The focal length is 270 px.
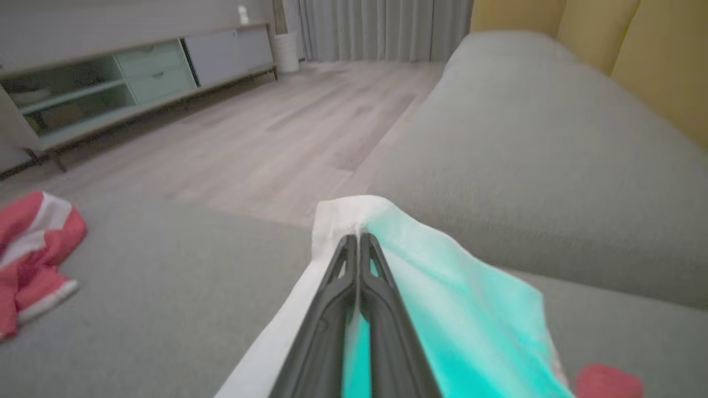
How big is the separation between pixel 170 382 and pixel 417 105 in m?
1.869

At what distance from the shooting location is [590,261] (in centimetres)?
30.9

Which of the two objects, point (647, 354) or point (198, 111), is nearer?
point (647, 354)

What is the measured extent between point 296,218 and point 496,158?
25.84 inches

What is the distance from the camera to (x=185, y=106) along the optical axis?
2.084 m

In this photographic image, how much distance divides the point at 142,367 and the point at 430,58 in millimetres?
3466

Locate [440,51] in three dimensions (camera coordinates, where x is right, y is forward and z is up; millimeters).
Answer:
(909, 2868, 1819)

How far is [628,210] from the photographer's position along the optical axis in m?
0.316

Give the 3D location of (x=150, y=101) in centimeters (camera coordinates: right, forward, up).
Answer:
(-127.1, 165.9, 74.7)

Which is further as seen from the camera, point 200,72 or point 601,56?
point 200,72

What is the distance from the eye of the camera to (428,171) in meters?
0.416

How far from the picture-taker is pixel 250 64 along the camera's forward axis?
227.8cm

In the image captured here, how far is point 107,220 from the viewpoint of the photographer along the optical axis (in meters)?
0.343

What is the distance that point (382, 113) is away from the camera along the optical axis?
1.685 metres

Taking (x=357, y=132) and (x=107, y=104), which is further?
(x=107, y=104)

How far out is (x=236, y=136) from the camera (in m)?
1.558

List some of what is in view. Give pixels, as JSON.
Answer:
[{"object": "white fabric", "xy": [332, 220]}]

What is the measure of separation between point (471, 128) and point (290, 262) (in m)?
0.425
